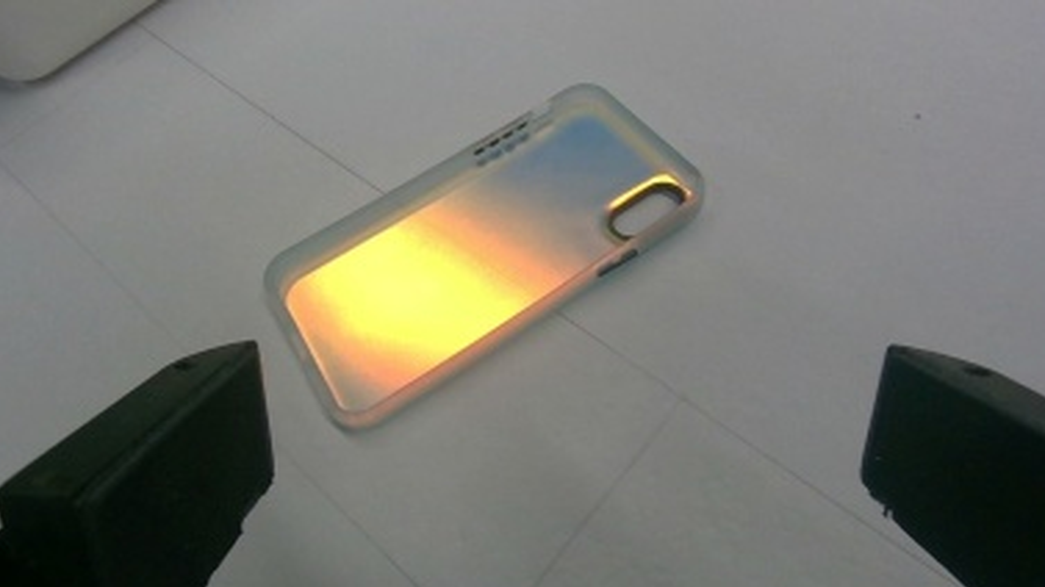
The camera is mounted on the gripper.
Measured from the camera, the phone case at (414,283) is 214 mm away.
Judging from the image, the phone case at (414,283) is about 153 mm long.
